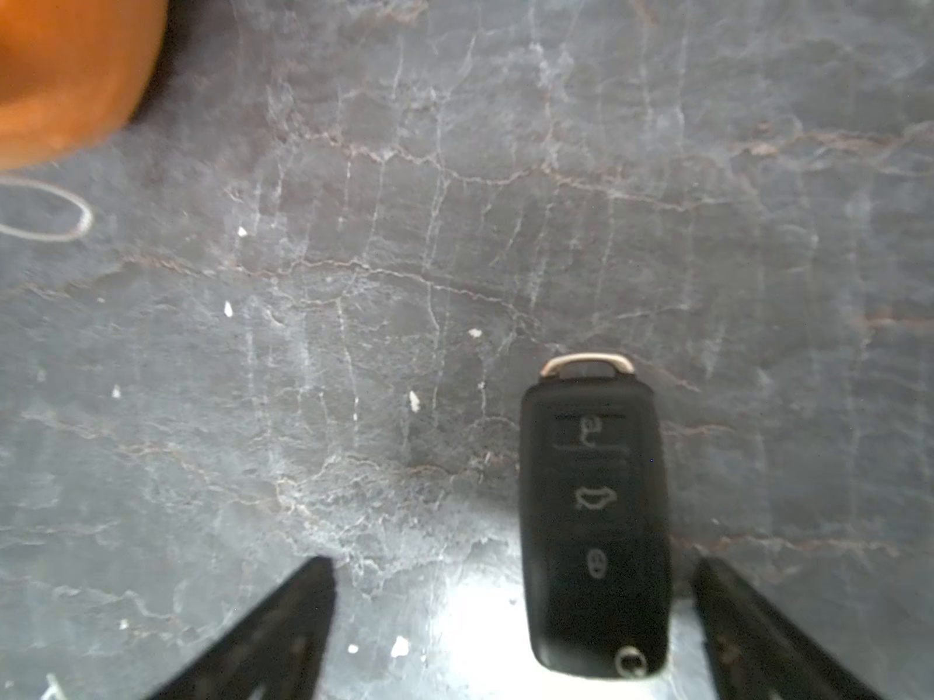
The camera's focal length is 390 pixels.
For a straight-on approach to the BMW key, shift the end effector 1.6 cm right and 1.9 cm up.
